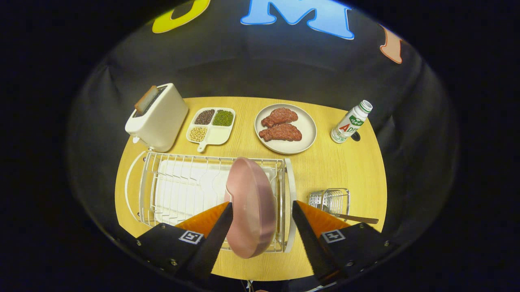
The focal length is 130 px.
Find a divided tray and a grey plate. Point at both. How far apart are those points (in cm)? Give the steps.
Divided tray: at (211, 125), depth ≈ 40.9 cm
Grey plate: at (308, 129), depth ≈ 42.3 cm
Offset in the image plane ≈ 32.3 cm
Depth offset = 42.3 - 40.9 = 1.4 cm
Total distance = √(offset in the image plane² + depth offset²) = √(32.3² + 1.4²) = 32.3 cm
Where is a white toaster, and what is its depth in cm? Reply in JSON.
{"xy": [156, 119], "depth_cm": 27.3}
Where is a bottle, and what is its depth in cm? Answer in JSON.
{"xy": [350, 122], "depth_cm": 31.5}
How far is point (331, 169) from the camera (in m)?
0.373
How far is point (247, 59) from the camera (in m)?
0.340
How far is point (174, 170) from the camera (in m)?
0.335
